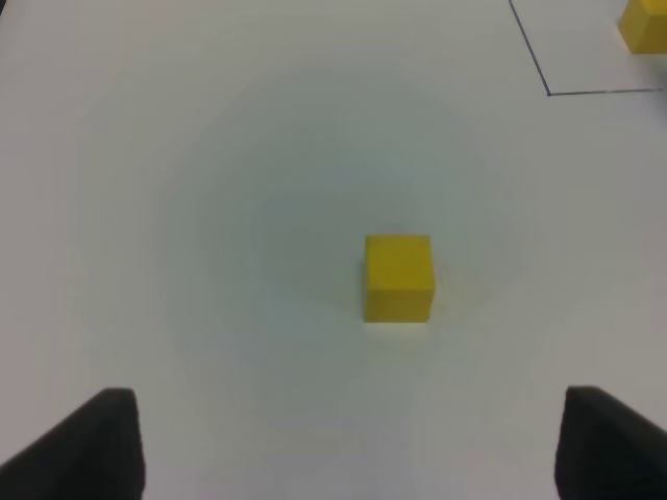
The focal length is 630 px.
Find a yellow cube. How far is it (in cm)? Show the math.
Pixel: (398, 277)
Endpoints: (399, 234), (399, 323)
Apparent span = 323 − 234 = 89 px
Real span ≈ 5.5 cm
Distance = focal length × real span ÷ apparent span = 630 × 5.5 ÷ 89 = 38.9 cm
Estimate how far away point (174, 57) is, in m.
0.533
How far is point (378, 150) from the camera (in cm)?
47.6
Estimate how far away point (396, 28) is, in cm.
55.9
